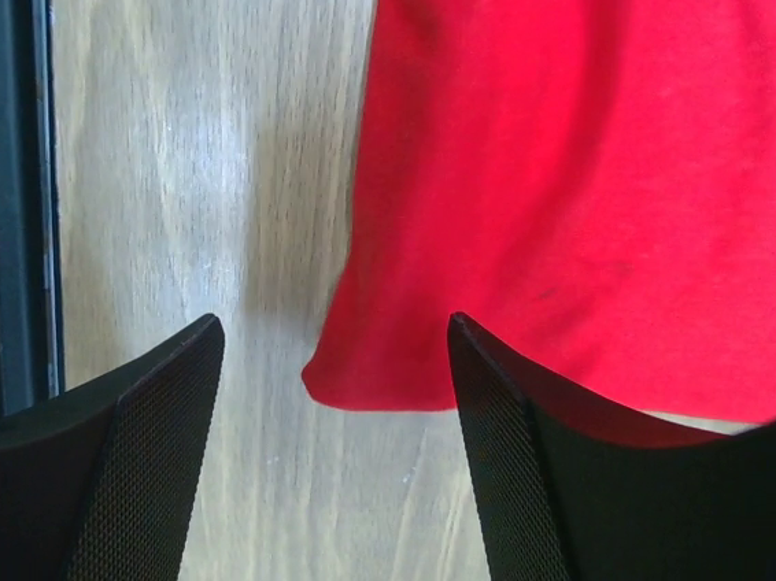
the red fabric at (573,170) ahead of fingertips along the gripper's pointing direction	4 centimetres
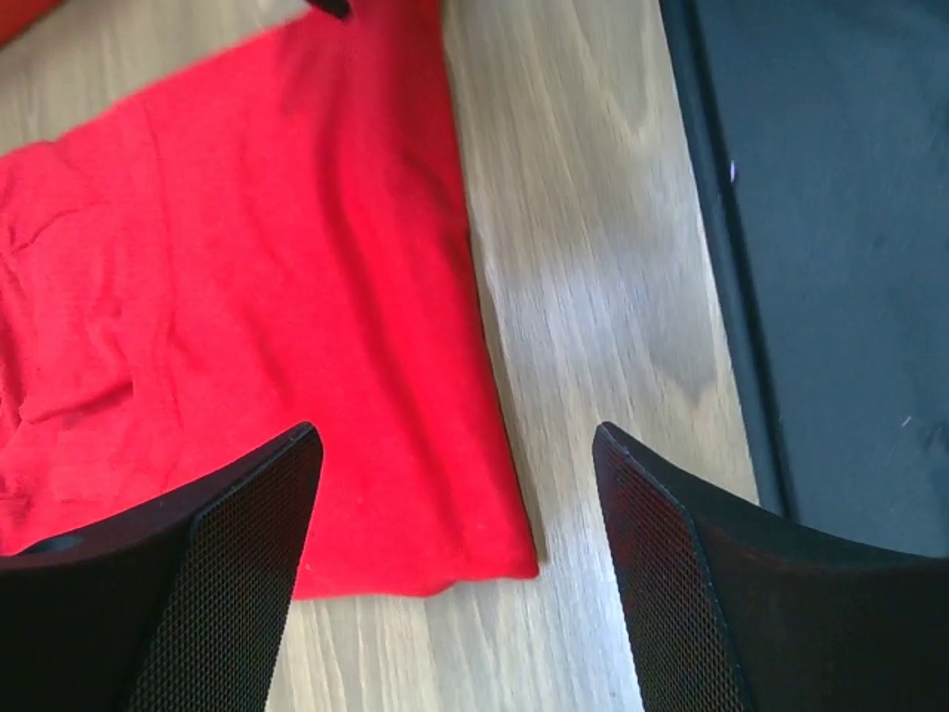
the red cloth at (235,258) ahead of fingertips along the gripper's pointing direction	14 centimetres
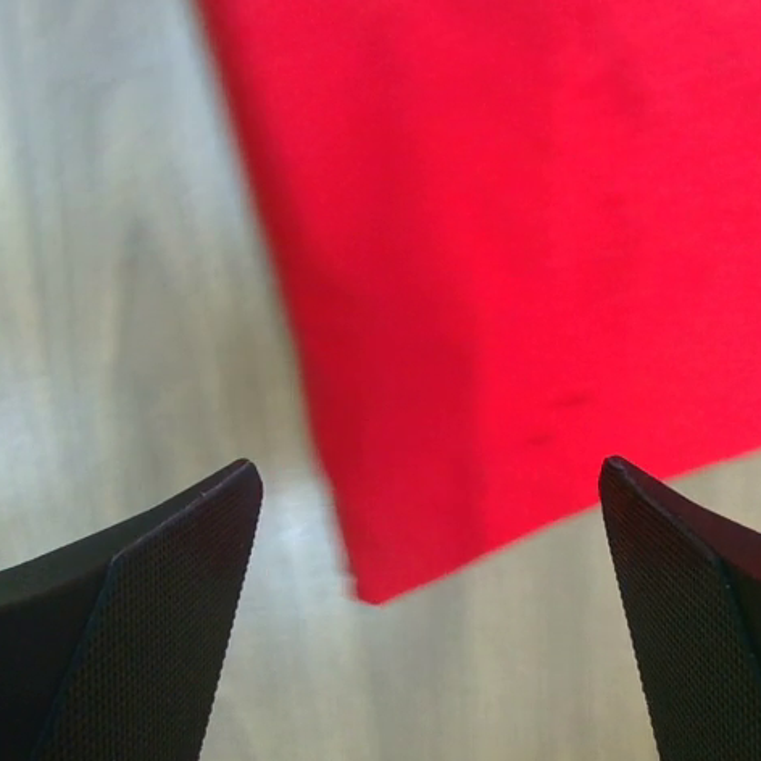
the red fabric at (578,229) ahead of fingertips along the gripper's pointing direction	11 centimetres
